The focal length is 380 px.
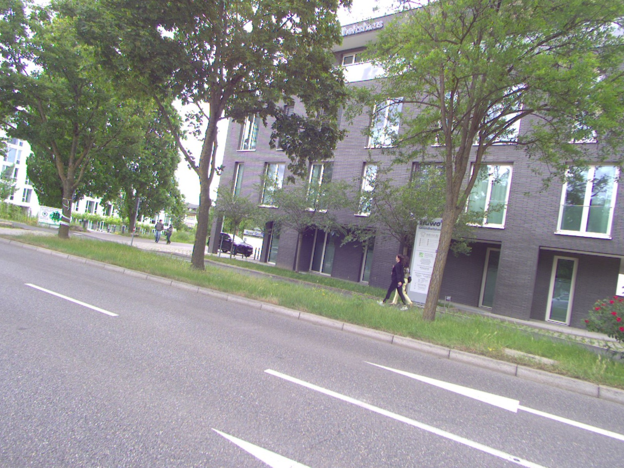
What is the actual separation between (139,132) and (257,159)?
7623 millimetres

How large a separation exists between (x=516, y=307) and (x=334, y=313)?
35.5ft

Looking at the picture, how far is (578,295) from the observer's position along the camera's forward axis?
15439mm

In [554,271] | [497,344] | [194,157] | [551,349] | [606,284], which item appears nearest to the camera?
[497,344]

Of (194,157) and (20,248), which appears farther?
(20,248)

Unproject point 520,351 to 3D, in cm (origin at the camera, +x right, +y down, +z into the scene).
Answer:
(388, 211, 716)

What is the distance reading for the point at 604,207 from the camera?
567 inches

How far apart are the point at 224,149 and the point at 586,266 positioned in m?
21.5

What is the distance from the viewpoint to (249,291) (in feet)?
30.7

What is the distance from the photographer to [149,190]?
37340 mm

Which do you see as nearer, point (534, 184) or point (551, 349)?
point (551, 349)

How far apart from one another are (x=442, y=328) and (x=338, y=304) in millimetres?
2720

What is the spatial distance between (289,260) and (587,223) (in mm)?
14090

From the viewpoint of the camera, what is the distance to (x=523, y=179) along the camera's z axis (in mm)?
15843

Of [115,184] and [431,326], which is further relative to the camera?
[115,184]

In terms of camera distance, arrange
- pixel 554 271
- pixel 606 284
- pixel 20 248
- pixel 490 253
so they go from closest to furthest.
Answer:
pixel 20 248
pixel 606 284
pixel 554 271
pixel 490 253

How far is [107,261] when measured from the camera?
11.8 metres

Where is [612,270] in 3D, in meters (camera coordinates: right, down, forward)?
(11.60, 1.38, 14.93)

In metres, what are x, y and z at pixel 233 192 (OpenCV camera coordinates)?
(-4.57, -2.27, 22.32)

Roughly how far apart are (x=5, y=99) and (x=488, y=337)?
20.4 metres

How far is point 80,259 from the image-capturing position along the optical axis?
12.1 m

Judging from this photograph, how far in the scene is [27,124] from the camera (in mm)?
19694

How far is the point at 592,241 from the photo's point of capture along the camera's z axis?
14.3 metres
